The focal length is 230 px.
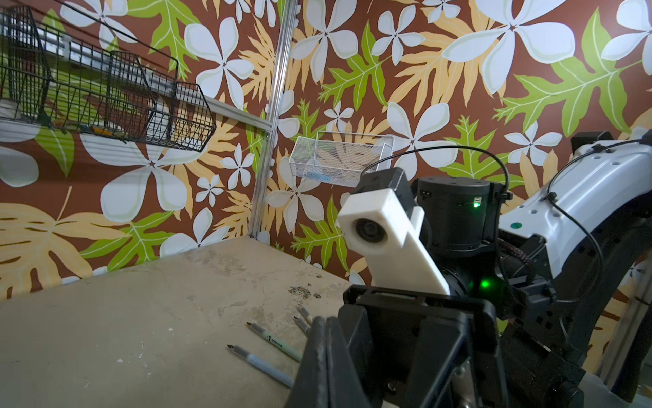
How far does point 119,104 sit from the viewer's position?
0.446m

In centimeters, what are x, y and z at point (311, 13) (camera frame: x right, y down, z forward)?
(-4.3, -58.9, 76.7)

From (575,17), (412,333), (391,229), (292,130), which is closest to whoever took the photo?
(391,229)

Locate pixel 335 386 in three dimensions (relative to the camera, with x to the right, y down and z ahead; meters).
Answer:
(0.003, 0.046, 0.061)

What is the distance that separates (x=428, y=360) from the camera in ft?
0.368

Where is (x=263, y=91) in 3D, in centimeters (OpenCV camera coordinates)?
(-21.1, -35.2, 78.6)

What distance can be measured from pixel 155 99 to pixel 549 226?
697mm

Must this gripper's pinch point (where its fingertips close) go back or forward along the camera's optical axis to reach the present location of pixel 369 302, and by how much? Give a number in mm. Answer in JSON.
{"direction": "forward", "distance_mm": 64}

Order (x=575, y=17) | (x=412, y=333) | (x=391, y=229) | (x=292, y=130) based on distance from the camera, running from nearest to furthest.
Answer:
(x=391, y=229) → (x=412, y=333) → (x=575, y=17) → (x=292, y=130)

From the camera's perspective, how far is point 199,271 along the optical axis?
21.99 inches

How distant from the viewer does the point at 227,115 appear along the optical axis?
2.133 ft

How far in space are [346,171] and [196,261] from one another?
1.499 ft

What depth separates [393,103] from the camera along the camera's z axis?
662 millimetres

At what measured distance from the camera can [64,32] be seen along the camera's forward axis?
34.9 centimetres

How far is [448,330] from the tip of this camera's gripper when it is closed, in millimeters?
72

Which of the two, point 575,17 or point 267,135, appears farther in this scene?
point 267,135

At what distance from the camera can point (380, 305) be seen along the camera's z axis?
0.496 feet

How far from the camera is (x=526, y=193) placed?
545mm

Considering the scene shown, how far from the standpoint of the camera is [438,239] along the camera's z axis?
198 millimetres

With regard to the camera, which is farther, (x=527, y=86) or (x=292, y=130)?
(x=292, y=130)

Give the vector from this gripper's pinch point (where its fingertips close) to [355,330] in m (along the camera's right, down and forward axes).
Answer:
(0.020, 0.023, 0.046)

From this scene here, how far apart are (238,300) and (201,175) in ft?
1.190

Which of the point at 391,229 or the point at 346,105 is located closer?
the point at 391,229

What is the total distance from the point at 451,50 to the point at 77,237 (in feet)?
3.072

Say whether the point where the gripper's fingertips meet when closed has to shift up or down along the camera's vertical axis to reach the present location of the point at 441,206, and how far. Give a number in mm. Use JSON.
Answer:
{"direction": "up", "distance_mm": 47}

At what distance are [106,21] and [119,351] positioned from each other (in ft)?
1.686

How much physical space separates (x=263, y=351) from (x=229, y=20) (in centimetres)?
74.0
